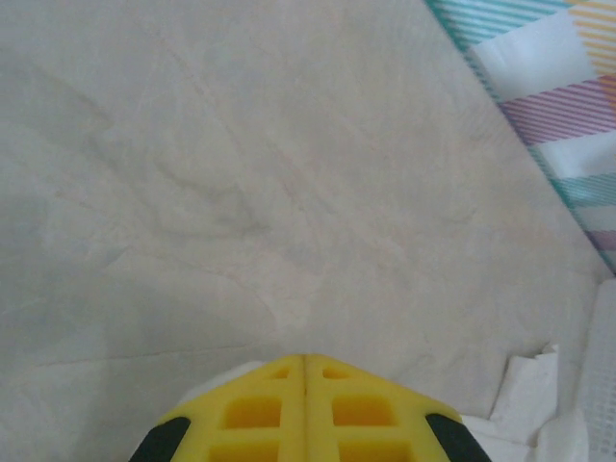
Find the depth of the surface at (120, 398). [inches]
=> 6.9 in.
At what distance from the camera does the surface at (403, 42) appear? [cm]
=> 29.7 cm.
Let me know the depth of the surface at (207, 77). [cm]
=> 19.8 cm.
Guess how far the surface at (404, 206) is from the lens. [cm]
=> 30.1 cm.
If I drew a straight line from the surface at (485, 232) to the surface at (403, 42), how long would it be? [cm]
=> 20.2 cm.
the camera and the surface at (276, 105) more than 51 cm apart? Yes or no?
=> No.
